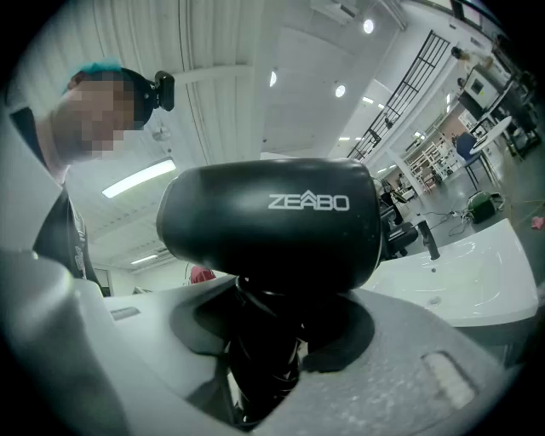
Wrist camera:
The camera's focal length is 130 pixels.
Tell me how far it is between the surface at (277,194) and the surface at (182,207). Measure in m. -> Approximately 0.067 m.
From where this photo was taken, how far away is the surface at (361,145)? Measure in m. -> Roughly 4.859 m from the viewpoint.
Distance of the surface at (345,115) from camera < 9.8 m? Write 1 for yes and 0 for no. -> 1
